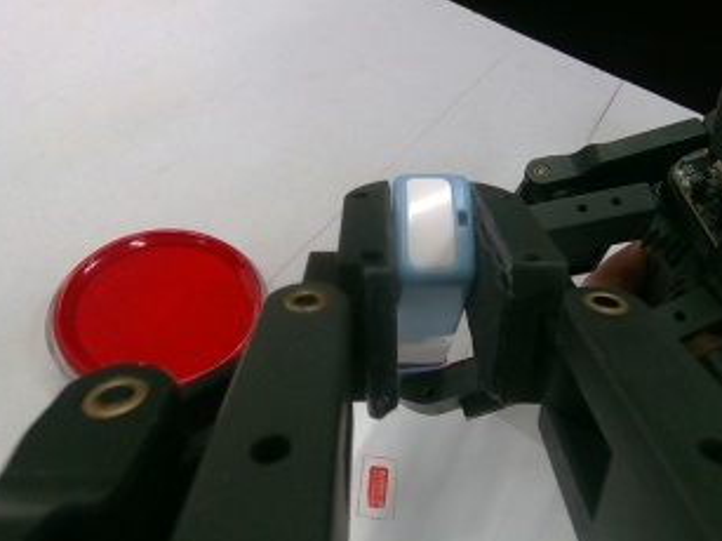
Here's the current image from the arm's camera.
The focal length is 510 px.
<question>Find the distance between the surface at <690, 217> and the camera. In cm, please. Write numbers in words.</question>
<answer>thirteen centimetres</answer>
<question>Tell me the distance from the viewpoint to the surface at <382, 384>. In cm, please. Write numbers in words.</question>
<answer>nine centimetres</answer>
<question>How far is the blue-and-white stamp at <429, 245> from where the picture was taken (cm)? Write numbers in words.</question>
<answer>ten centimetres</answer>
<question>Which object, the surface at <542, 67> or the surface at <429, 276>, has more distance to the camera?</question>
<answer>the surface at <542, 67></answer>
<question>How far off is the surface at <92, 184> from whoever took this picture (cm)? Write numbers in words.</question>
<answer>twenty-five centimetres</answer>
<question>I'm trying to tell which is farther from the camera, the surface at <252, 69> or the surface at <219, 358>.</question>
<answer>the surface at <252, 69></answer>
